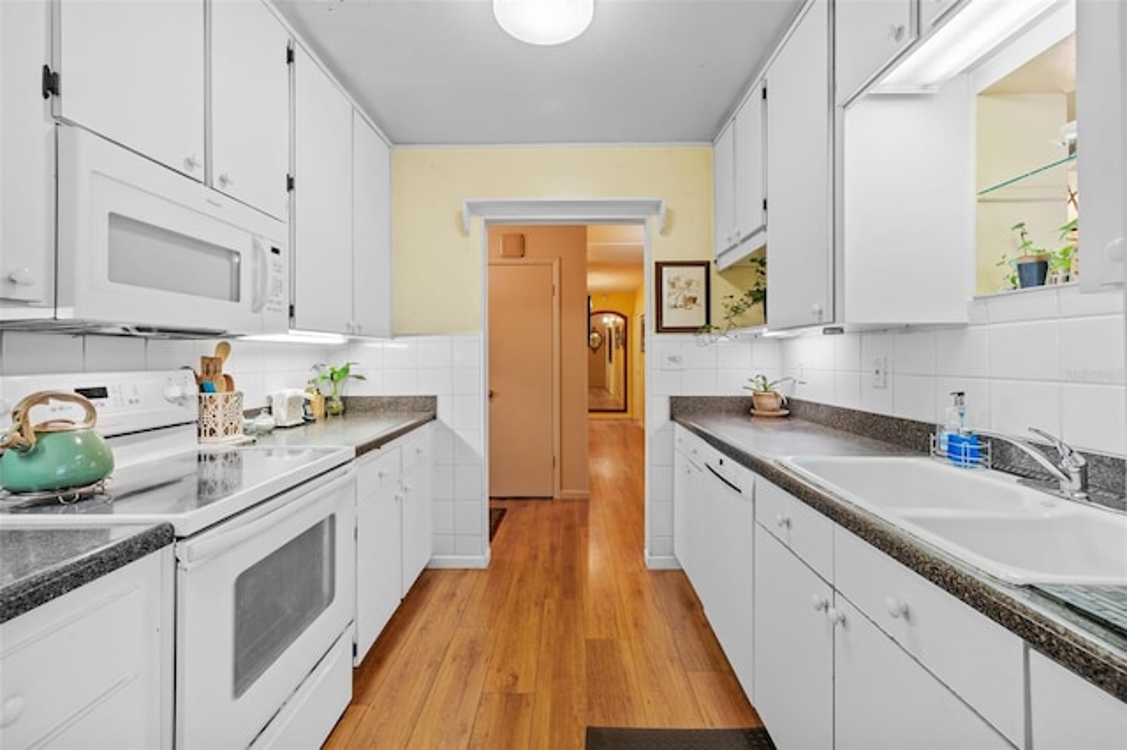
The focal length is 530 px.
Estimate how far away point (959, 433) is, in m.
1.462
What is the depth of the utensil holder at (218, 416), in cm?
183.5
